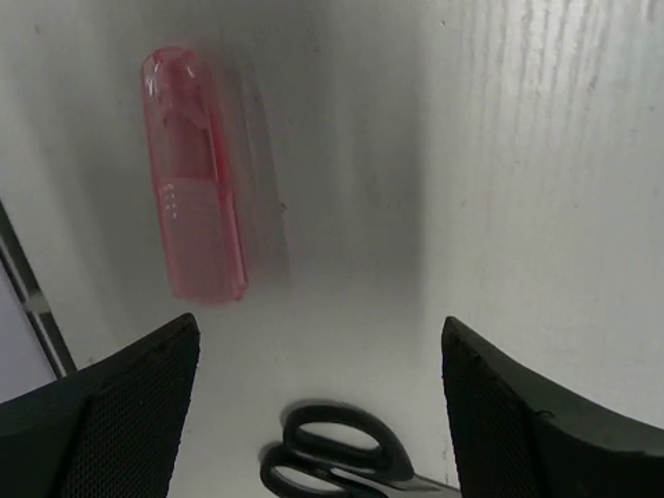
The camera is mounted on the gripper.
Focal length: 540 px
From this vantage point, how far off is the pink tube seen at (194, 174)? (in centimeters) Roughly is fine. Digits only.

17

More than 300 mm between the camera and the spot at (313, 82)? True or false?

False.

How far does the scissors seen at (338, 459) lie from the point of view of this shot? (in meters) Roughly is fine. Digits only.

0.23

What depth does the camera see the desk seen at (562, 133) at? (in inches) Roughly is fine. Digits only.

6

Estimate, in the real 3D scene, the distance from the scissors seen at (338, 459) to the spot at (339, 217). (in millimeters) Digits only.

115

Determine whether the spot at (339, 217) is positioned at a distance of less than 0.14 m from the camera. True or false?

False.

